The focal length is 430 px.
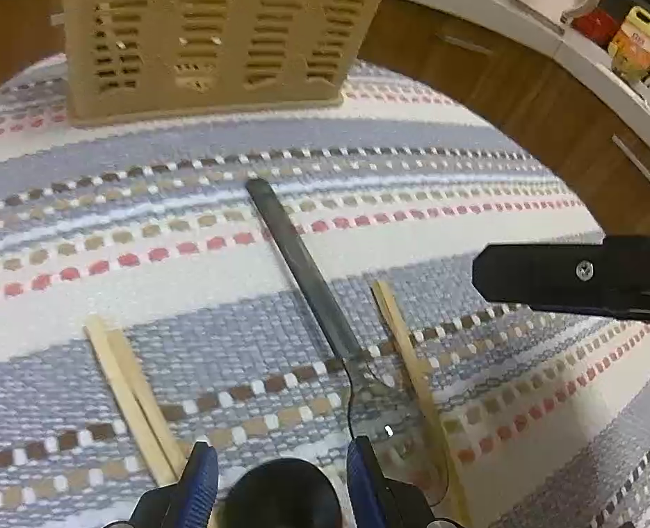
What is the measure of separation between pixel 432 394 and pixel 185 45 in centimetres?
21.4

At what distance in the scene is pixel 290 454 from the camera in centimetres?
13.6

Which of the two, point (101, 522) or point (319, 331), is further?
point (319, 331)

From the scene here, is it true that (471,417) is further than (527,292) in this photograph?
Yes

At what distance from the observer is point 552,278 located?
114 mm

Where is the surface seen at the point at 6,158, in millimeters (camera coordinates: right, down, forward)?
(-169, -68, 182)

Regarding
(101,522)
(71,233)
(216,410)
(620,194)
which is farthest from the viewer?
(620,194)

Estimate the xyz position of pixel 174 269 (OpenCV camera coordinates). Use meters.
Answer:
(-0.062, 0.001, 0.169)

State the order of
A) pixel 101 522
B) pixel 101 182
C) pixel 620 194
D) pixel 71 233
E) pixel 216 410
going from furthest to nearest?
1. pixel 620 194
2. pixel 101 182
3. pixel 71 233
4. pixel 216 410
5. pixel 101 522

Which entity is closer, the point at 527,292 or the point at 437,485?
the point at 527,292

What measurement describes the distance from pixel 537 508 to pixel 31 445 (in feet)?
0.674

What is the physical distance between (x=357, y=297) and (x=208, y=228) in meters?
0.073

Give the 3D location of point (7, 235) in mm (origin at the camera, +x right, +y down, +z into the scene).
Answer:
(-140, -20, 154)

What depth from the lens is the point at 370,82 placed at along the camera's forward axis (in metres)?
0.337

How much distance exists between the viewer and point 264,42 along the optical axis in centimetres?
22.4

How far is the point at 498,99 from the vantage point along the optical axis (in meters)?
0.763

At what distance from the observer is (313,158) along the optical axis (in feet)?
0.798

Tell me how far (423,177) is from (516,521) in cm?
20.3

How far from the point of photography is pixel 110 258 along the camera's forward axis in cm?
16.3

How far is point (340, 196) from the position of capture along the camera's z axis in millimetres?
229

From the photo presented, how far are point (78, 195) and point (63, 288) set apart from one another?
55 mm

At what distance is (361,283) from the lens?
194 mm

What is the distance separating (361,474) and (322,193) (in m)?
0.157
